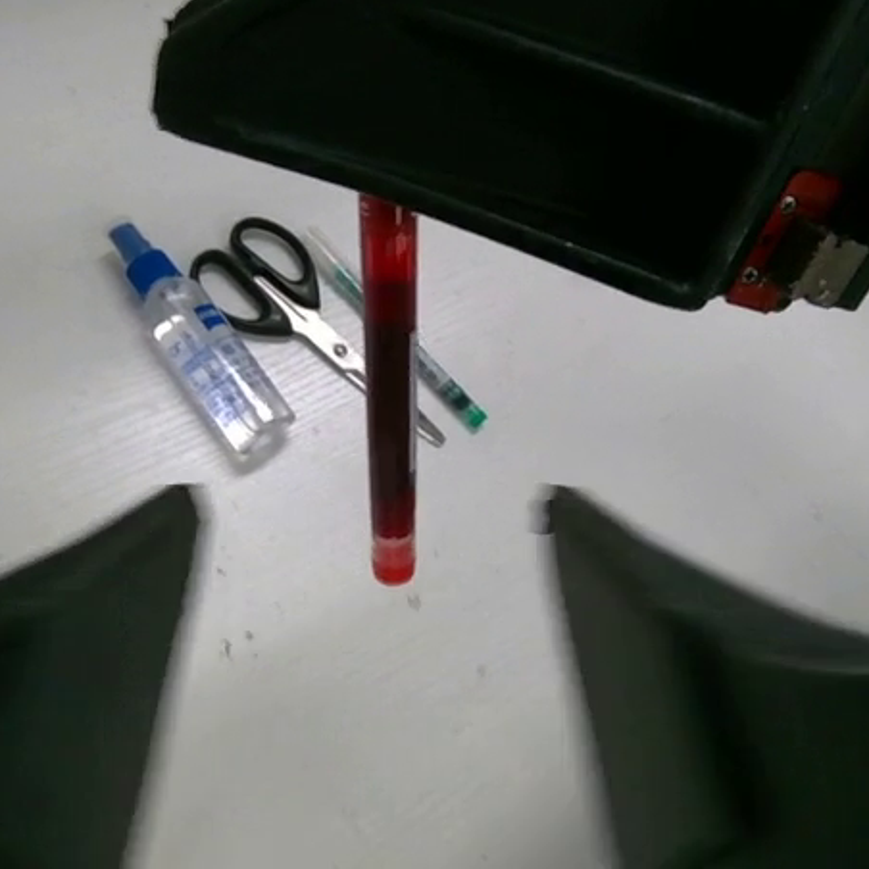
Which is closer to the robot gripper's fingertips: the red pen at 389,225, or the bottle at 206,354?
red pen
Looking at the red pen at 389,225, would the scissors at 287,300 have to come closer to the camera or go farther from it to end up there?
closer
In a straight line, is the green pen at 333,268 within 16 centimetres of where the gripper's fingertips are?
No.
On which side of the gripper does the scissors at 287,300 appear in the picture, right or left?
left
